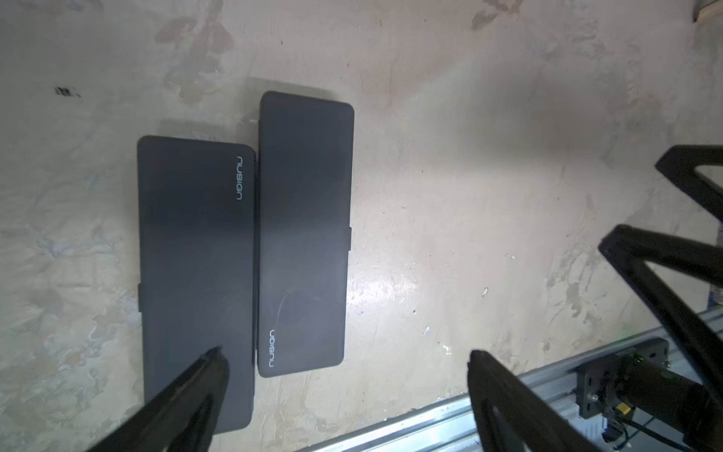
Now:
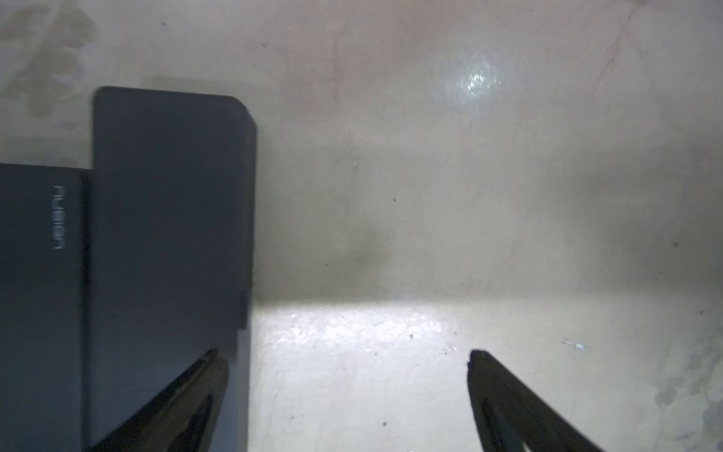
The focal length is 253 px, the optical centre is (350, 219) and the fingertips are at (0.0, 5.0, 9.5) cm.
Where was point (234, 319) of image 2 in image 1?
[346, 242]
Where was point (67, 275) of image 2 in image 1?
[245, 216]
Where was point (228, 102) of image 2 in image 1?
[346, 108]
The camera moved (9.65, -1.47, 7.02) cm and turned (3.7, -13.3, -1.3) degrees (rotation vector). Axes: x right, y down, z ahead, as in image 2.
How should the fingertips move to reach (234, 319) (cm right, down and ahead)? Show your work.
Match in image 1: (346, 242)
Lens distortion: small
Corrected for the turn = (346, 242) rotated by (-3.7, 13.3, 1.3) degrees = (405, 260)
Parallax in x = 405 - 234 = 171 px
Pixels from centre = 405 - 350 = 55 px
Depth = (focal length * move right - pixels from centre * move ahead) / parallax = (253 * 9.65 - 55 * 7.02) / 171 = (2441.45 - 386.1) / 171 = 2055.35 / 171 = 12.0 cm
Right of the camera ≈ -5.5 cm
Down from the camera ≈ 4.5 cm
Offset = (right, down, depth) - fingertips = (-5.5, 4.5, 12.0) - (0.0, 5.0, 9.5) = (-5.5, -0.5, 2.5) cm
Between the fingers? no
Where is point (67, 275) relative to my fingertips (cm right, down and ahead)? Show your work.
Match in image 1: (245, 216)
Lens distortion: small
Corrected for the turn = (245, 216) rotated by (-3.7, 13.3, 1.3) degrees = (309, 230)
Parallax in x = 309 - 67 = 242 px
Pixels from centre = 309 - 350 = -41 px
Depth = (focal length * move right - pixels from centre * move ahead) / parallax = (253 * 9.65 - (-41) * 7.02) / 242 = (2441.45 - (-287.82)) / 242 = 2729.27 / 242 = 11.3 cm
Right of the camera ≈ -12.7 cm
Down from the camera ≈ 2.3 cm
Offset = (right, down, depth) - fingertips = (-12.7, 2.3, 11.3) - (0.0, 5.0, 9.5) = (-12.7, -2.7, 1.8) cm
Between the fingers? no
